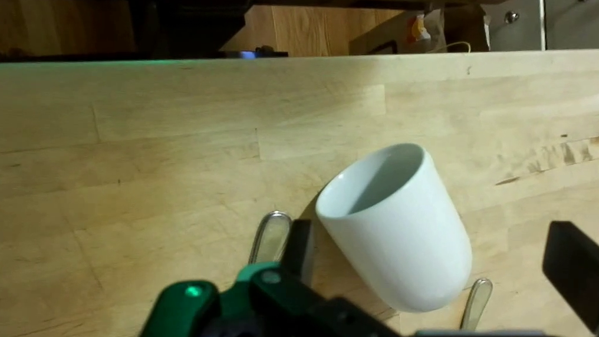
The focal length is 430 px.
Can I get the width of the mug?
That'd be about 7.7 centimeters.
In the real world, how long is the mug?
It's 11.7 centimeters long.
